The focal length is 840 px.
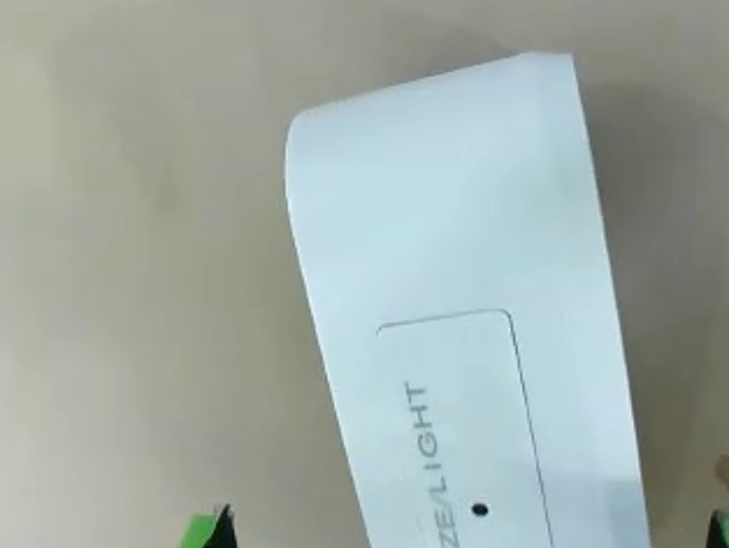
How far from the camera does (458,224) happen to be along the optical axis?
121mm

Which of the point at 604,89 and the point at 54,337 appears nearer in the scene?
the point at 604,89

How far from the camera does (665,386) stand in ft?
0.626

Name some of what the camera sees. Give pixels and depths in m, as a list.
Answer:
- clock [481,414]: 0.126 m

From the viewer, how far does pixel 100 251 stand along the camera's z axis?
0.706ft

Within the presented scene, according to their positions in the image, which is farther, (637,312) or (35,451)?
(35,451)

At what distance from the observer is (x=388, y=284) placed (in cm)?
12.5

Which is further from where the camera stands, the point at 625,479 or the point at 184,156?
the point at 184,156

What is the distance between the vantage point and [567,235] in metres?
0.118

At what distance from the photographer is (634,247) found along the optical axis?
7.31 inches

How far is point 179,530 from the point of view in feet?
0.751

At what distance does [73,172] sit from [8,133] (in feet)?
0.078

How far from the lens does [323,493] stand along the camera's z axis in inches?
8.51

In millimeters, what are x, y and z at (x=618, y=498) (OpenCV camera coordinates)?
(40, 35, 125)

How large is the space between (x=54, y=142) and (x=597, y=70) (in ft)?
0.452

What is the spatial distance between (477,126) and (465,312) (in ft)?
0.089

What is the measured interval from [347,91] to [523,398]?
3.75 inches

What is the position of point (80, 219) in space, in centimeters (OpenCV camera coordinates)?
(-7.5, -1.4, 21.5)
